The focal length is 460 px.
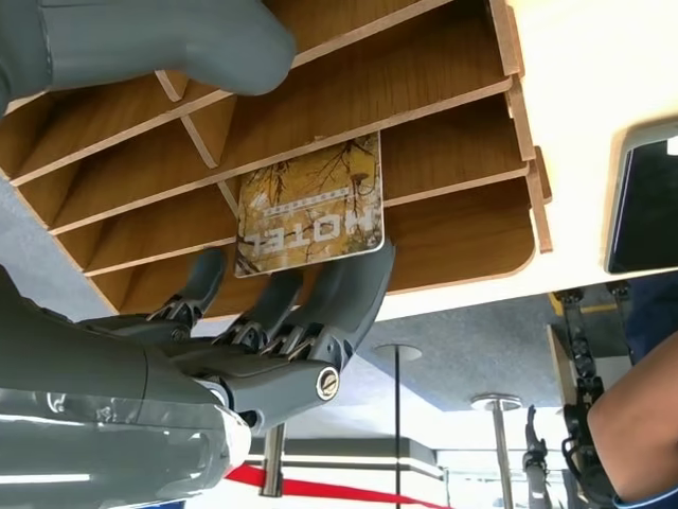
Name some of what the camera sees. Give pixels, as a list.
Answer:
- patterned card [310,207]

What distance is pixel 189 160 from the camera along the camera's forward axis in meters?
0.168

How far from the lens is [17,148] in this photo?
0.574 feet

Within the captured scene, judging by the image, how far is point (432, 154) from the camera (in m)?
0.153

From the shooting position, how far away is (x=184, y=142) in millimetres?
176

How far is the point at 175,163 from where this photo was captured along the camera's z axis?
0.560 feet

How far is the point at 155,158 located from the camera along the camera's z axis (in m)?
0.179

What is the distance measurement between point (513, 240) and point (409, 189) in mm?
40

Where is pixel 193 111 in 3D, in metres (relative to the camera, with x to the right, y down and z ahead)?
(-0.049, -0.047, 0.148)

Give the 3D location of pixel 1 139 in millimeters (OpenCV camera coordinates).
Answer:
(-135, -46, 170)

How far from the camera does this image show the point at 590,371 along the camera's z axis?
4.850ft

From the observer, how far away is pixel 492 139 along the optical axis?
0.147 meters

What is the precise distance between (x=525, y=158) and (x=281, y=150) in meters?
0.072

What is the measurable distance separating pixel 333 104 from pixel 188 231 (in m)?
0.083

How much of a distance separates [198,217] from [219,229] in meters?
0.016
